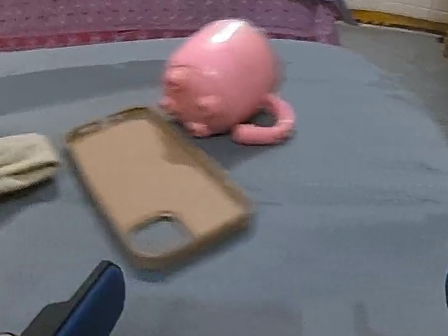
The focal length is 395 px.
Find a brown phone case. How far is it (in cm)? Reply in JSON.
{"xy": [154, 184], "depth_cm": 23.7}
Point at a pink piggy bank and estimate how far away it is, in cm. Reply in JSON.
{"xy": [221, 82], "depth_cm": 26.5}
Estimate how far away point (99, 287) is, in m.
0.09
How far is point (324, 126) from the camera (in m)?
0.32
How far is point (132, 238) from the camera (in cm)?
19.9
